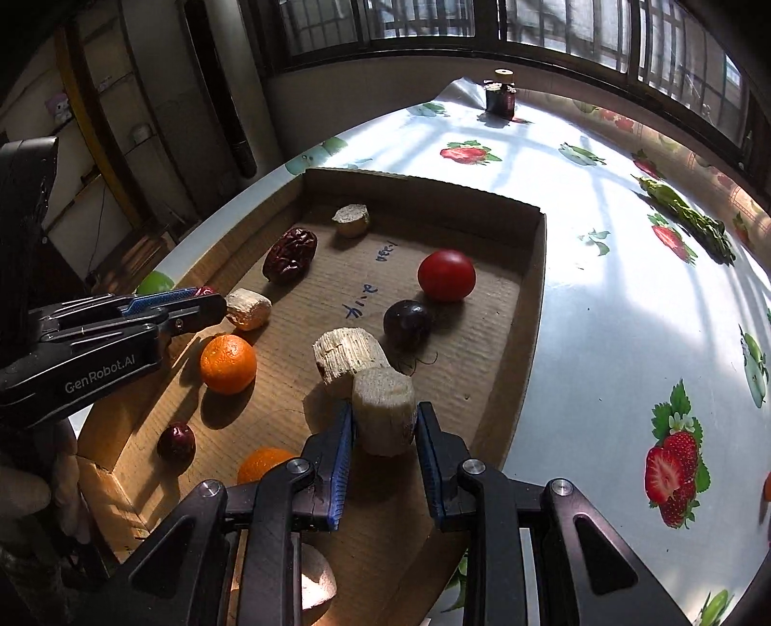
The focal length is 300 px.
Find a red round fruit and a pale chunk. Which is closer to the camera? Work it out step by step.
Red round fruit: at (445, 272), depth ≈ 15.1 cm
Pale chunk: at (384, 394), depth ≈ 10.5 cm
Compare the depths: 10.5 < 15.1
Answer: pale chunk
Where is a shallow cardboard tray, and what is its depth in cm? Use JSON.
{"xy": [392, 564], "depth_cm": 9.7}
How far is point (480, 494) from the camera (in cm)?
6.5
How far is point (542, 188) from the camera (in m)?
0.24
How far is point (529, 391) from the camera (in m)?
0.14
